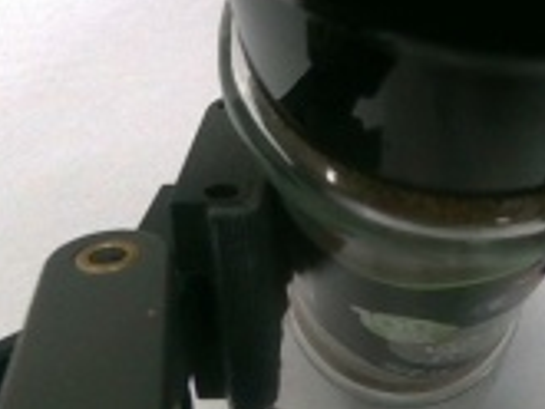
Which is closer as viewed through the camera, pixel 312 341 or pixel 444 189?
pixel 444 189

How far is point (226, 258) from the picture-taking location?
0.208 feet

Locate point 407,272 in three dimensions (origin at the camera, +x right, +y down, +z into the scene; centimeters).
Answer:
(1.2, 0.6, 6.0)

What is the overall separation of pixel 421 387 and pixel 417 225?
5.9 centimetres

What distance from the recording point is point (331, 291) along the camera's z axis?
76 millimetres

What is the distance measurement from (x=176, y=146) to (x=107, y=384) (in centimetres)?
11.2

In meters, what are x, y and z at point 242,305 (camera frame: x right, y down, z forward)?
(-0.002, 0.009, 0.065)

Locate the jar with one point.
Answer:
[450, 150]

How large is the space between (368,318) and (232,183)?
0.022 m

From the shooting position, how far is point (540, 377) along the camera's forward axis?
4.86 inches

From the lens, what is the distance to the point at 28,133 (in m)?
0.156

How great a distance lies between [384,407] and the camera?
0.124m

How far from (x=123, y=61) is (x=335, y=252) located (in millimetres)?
111

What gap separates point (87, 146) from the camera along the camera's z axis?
0.504ft

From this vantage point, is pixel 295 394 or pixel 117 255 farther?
pixel 295 394

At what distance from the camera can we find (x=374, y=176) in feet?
0.165

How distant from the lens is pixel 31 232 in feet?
0.482

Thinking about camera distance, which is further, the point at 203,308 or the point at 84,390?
the point at 203,308
